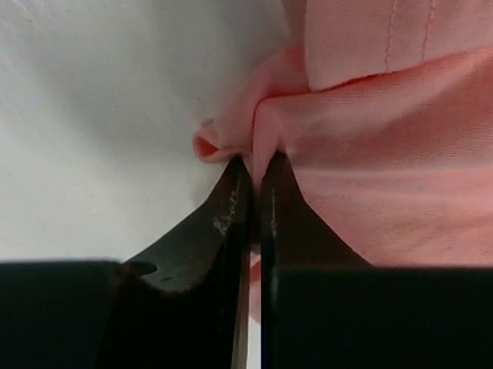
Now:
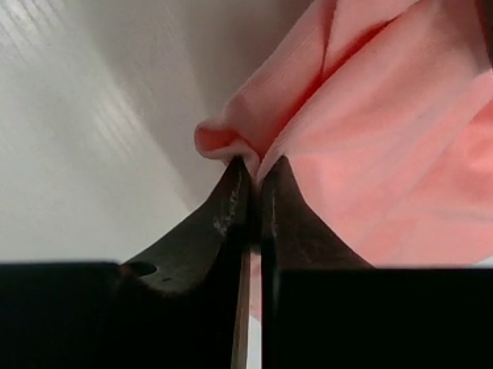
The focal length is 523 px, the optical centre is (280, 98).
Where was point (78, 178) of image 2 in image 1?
[80, 217]
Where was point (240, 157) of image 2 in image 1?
on the gripper
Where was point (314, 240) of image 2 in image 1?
on the gripper
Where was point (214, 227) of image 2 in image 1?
on the gripper
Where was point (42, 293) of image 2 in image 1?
on the gripper
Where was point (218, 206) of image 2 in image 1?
on the gripper
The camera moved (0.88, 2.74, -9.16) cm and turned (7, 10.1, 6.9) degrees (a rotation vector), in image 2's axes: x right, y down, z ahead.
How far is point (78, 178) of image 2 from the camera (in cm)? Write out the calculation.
Same point in image 1: (80, 217)
Lens distortion: small
Without the rotation = (80, 217) rotated by (-7, -10.1, -6.9) degrees = (-23, 333)
Parallax in y = 333 − 178 = 155 px
Pixels from centre = 333 − 98 = 235 px
Depth = (focal length × move down − pixels from centre × move ahead) / parallax = (523 × 2.74 − 235 × (-9.16)) / 155 = (1433.02 − (-2152.6)) / 155 = 3585.62 / 155 = 23.1 cm
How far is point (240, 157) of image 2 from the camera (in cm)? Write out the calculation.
Same point in image 1: it moves with the camera, so can't triangulate
Depth by eye ≈ 14.0 cm
